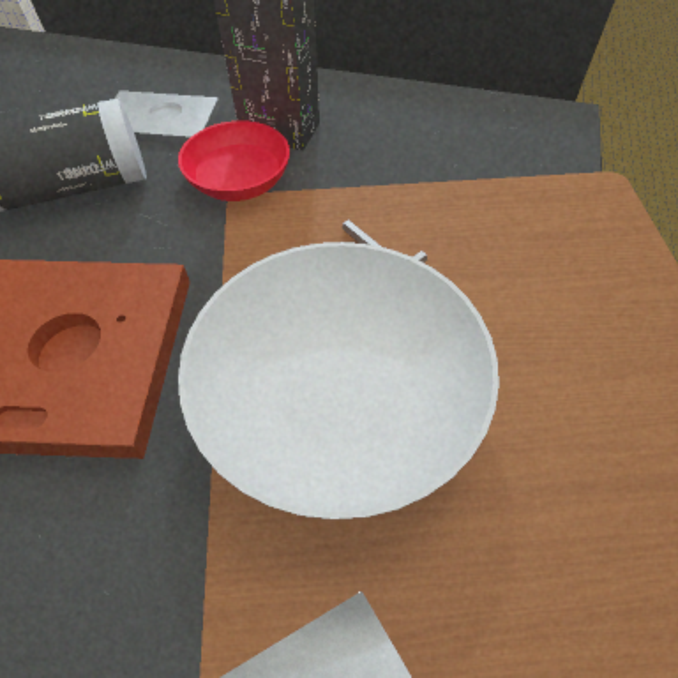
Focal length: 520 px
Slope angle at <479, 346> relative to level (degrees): 55
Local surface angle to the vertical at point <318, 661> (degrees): 63
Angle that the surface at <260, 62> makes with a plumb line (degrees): 0
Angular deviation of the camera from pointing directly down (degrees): 34
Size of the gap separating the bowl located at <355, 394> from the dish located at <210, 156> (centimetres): 9
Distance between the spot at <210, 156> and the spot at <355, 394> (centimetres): 26
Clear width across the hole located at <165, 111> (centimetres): 3
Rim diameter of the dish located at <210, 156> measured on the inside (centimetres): 8
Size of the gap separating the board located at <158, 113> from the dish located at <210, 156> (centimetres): 1
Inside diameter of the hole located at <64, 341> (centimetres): 4
